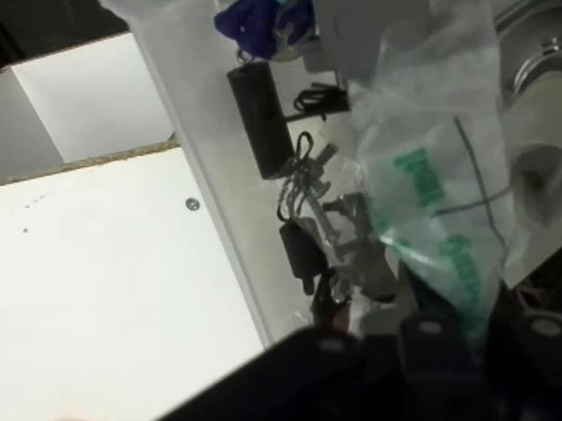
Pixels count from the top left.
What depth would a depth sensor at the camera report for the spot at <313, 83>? 198 mm
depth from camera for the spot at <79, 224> 396 mm
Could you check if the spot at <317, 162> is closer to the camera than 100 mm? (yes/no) no
